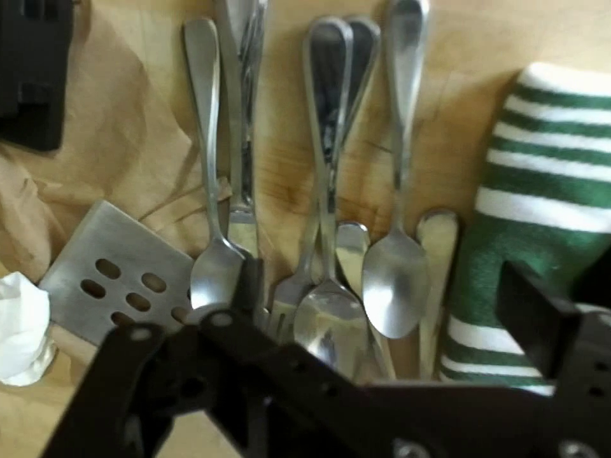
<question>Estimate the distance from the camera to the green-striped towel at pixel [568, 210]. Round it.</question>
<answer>21 centimetres</answer>
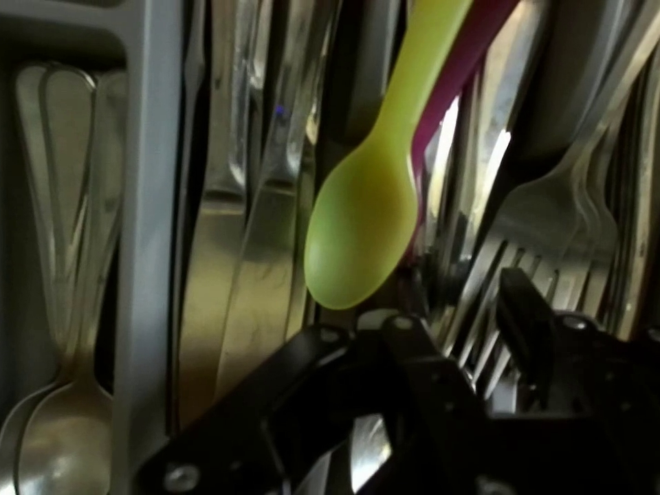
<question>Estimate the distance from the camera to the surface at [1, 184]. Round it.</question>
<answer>18 centimetres</answer>
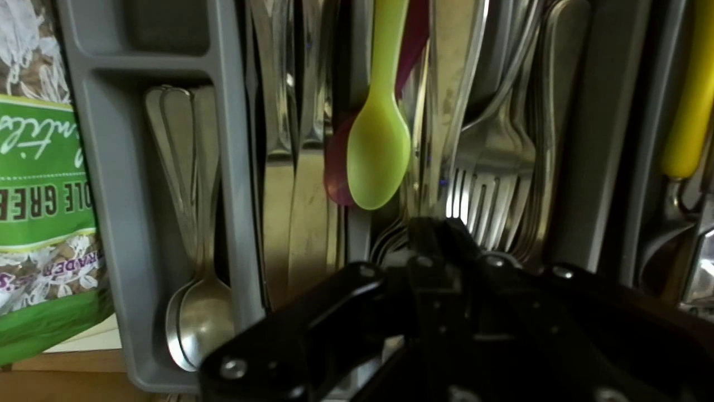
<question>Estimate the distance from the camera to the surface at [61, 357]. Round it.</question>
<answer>29 centimetres</answer>
